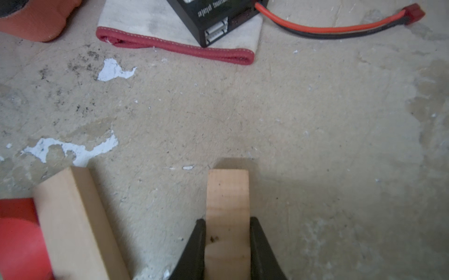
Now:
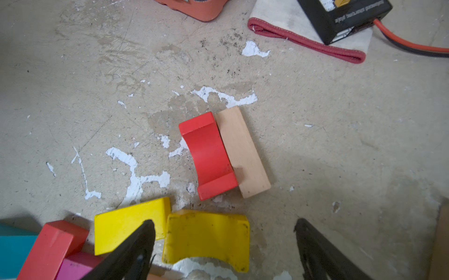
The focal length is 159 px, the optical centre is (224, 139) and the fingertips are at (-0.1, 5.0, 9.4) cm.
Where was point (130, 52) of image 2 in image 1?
out of view
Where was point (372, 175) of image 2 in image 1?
[277, 224]
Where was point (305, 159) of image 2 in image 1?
[184, 221]
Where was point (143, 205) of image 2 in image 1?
out of view
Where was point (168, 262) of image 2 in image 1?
out of view
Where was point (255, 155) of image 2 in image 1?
[93, 247]
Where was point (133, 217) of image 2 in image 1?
out of view
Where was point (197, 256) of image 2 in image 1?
out of view
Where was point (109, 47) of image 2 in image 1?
out of view
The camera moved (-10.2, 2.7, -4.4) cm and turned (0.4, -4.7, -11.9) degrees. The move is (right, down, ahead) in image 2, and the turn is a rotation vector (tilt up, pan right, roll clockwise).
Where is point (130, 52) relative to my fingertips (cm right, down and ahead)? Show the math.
Same point in image 1: out of view, so can't triangulate
Depth by eye ≈ 19.1 cm
Right of the camera ≈ -11.3 cm
Down from the camera ≈ -9.9 cm
Offset = (right, down, depth) − fingertips = (-11.3, -9.9, 19.1) − (-0.1, 5.0, 9.4) = (-11.2, -14.9, 9.7) cm
If I closed now, would that point be between the fingertips? no
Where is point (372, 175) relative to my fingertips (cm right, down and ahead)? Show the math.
Same point in image 1: (277, 224)
Lens distortion: small
Without the rotation = (277, 224) rotated by (-0.4, 4.7, 11.9) degrees = (272, 238)
Parallax in x = 272 − 372 = -100 px
Pixels from centre = 272 − 224 = 48 px
Depth = (focal length × move right − pixels from centre × move ahead) ÷ parallax = (159 × (-10.2) − 48 × (-4.4)) ÷ (-100) = (-1621.8 − (-211.2)) ÷ (-100) = -1410.6 ÷ (-100) = 14.1 cm
Right of the camera ≈ 13.3 cm
Down from the camera ≈ 3.1 cm
Offset = (right, down, depth) − fingertips = (13.3, 3.1, 14.1) − (-0.1, 5.0, 9.4) = (13.4, -1.9, 4.7) cm
If I closed now, would that point be between the fingertips? no
